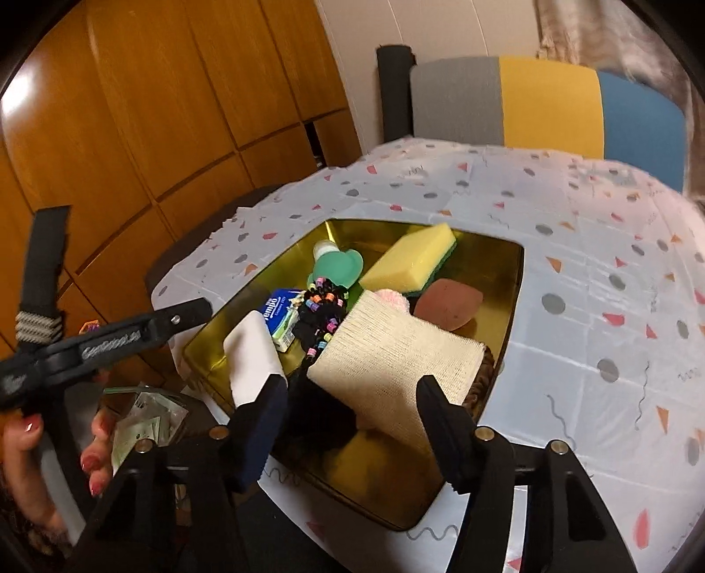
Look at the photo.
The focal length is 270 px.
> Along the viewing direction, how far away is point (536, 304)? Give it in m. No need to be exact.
0.24 meters
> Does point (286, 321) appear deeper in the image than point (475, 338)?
yes
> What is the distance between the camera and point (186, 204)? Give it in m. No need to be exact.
0.79 meters
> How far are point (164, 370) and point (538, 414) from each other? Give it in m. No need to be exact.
1.19 meters
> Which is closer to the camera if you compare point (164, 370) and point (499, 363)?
point (499, 363)
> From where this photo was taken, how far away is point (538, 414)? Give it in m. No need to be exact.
0.17 meters
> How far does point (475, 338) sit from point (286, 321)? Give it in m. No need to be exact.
0.19 meters
